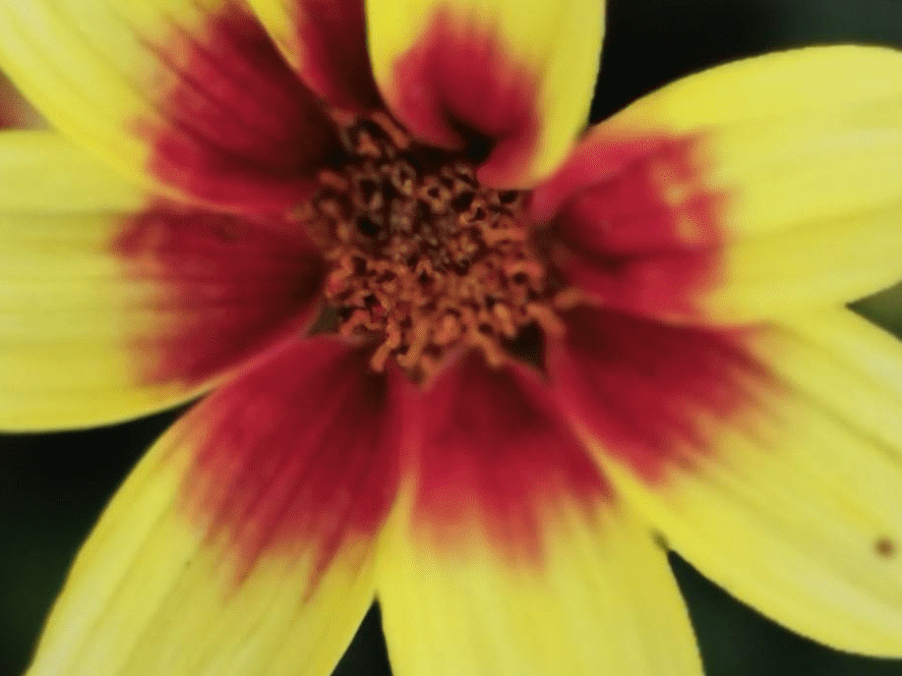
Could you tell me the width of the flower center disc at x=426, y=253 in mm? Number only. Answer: 10
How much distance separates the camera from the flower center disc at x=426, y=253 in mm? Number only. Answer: 116
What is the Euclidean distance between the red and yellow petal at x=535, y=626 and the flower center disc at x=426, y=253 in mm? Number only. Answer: 16
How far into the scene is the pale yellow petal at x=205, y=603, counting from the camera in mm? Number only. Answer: 107
